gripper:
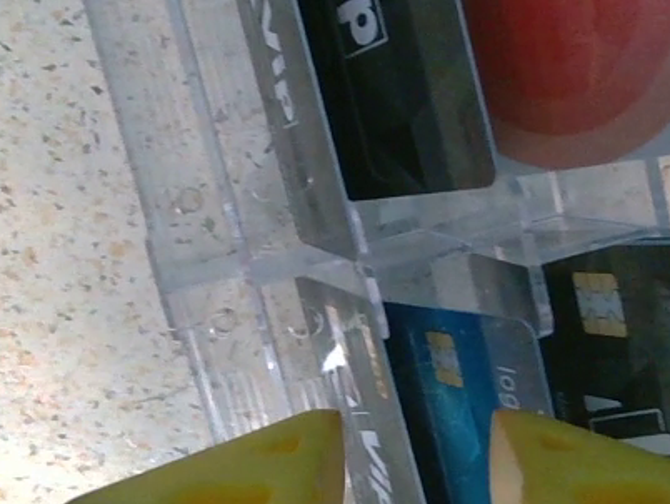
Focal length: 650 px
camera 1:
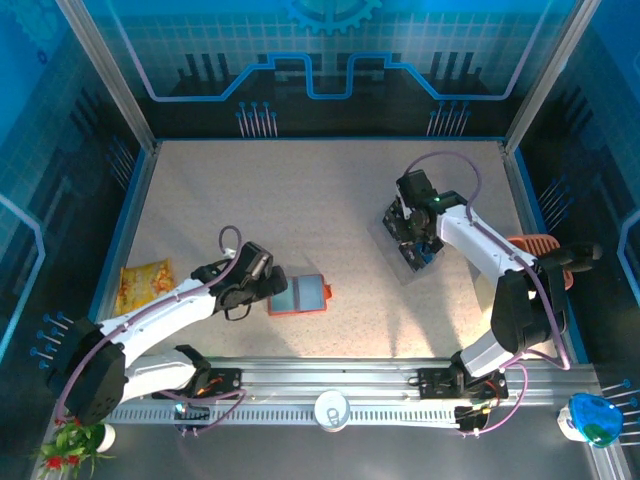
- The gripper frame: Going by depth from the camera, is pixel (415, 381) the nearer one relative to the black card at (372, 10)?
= no
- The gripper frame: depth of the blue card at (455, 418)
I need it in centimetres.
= 12.8
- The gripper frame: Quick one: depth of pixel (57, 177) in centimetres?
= 19.2
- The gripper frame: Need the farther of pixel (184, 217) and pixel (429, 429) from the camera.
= pixel (184, 217)
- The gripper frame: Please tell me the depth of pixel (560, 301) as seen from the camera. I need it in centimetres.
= 11.1
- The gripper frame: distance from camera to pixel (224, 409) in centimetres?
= 20.3
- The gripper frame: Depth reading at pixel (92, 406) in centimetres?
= 20.2
